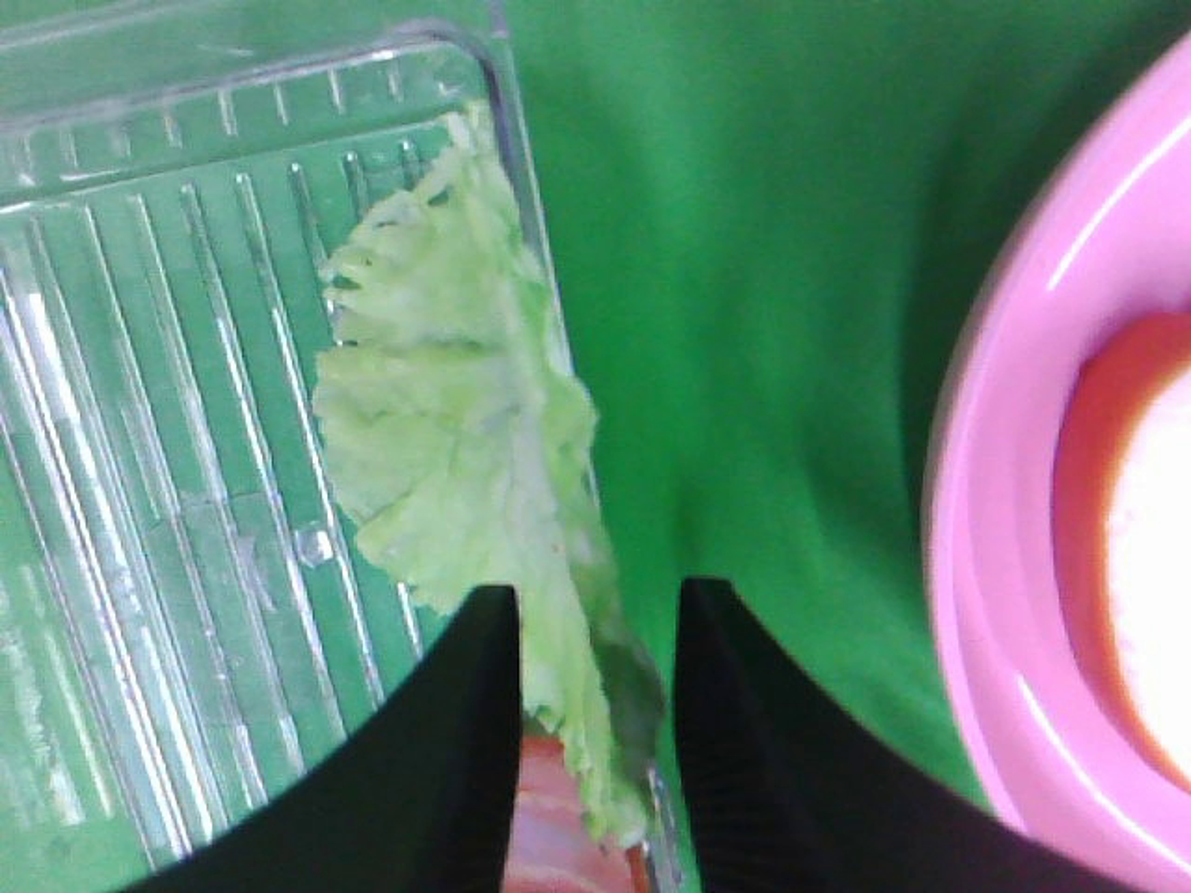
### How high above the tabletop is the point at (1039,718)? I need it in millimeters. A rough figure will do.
15 mm

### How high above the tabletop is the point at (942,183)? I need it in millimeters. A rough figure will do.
0 mm

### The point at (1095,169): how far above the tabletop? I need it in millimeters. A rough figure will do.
29 mm

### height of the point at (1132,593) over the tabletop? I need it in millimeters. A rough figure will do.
23 mm

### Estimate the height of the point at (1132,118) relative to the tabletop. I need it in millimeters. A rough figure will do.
30 mm

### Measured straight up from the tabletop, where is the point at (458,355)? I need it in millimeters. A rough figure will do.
15 mm

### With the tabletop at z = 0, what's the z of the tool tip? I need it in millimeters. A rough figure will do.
67 mm

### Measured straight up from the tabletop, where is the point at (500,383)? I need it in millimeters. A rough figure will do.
19 mm

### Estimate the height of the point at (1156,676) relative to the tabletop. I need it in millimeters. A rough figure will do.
23 mm

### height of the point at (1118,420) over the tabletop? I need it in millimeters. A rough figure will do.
18 mm

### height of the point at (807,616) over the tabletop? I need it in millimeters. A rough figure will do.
0 mm

